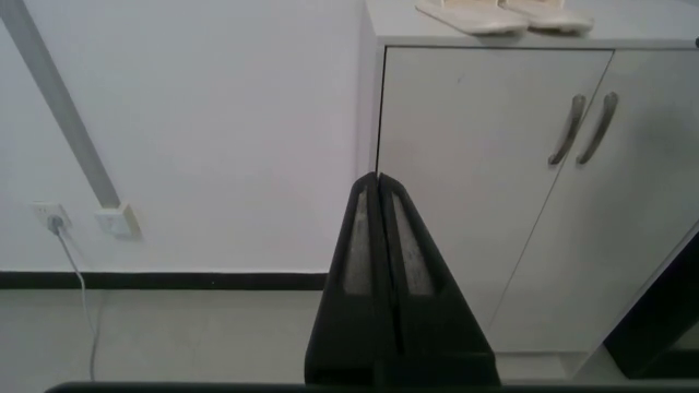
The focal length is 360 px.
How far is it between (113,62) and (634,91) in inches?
27.75

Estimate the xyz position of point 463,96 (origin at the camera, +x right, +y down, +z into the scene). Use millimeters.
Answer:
(115, -104, 353)

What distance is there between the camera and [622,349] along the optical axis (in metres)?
0.79

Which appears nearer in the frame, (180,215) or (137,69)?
(137,69)

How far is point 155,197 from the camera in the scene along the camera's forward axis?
0.71 metres

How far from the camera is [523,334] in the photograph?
25.35 inches

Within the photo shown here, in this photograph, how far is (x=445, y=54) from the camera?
327 mm

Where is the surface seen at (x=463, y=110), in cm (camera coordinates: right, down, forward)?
(11.8, -9.2, 36.3)

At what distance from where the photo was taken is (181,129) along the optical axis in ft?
2.06

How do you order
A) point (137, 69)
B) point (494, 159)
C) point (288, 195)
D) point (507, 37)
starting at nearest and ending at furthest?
point (507, 37)
point (494, 159)
point (137, 69)
point (288, 195)

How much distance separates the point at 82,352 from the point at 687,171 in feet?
3.64

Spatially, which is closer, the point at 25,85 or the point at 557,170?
the point at 557,170

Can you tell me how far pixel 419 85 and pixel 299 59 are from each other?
0.29 meters

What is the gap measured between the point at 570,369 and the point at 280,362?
627mm

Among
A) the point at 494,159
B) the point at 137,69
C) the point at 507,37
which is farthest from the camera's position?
the point at 137,69

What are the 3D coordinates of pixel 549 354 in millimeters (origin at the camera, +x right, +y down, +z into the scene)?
(451, 344, 784)

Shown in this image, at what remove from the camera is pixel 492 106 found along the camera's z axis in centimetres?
36.2

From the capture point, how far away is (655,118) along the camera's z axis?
1.258 ft

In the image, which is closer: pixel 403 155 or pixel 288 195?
pixel 403 155

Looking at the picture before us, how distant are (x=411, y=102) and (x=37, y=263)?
94.0 cm

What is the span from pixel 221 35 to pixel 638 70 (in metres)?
0.54

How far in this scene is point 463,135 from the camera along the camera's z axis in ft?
1.25

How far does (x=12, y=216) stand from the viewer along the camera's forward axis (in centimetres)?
73.1
